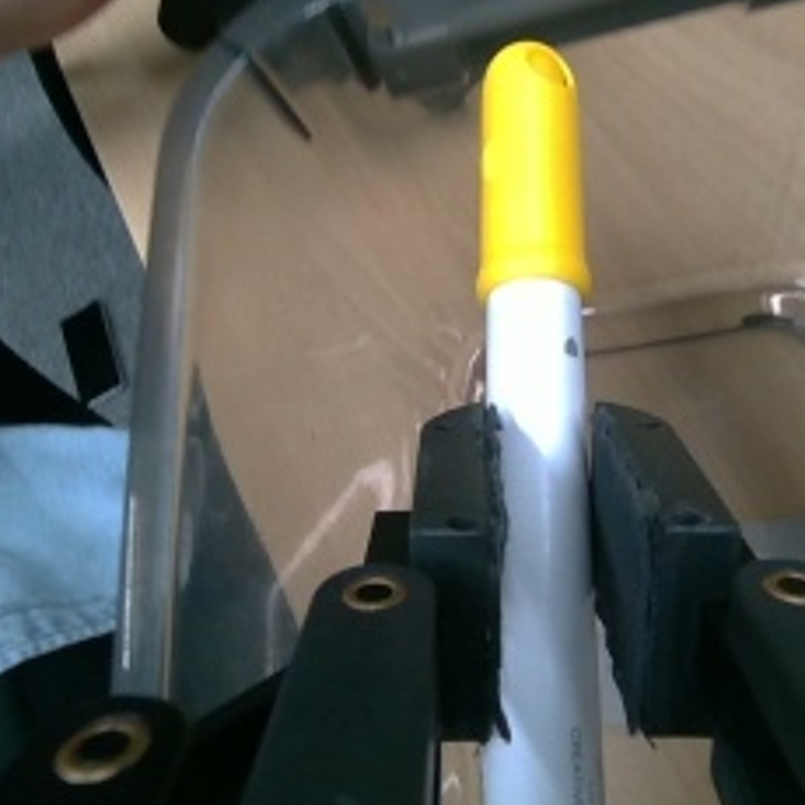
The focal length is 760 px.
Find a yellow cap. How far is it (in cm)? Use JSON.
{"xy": [533, 166], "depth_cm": 10.2}
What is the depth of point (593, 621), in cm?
8.9
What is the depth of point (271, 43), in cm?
13.7
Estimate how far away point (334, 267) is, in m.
0.19
